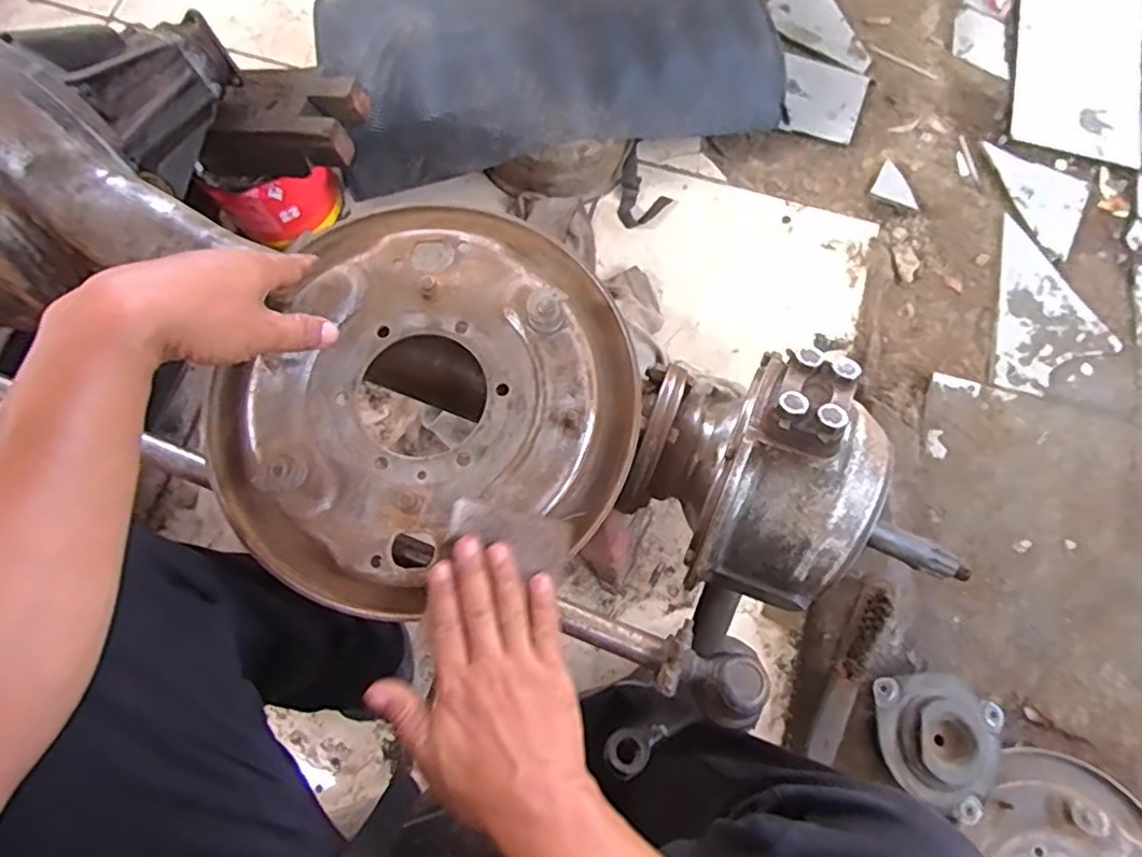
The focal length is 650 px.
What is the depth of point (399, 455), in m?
0.450
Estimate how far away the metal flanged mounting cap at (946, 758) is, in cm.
70.2
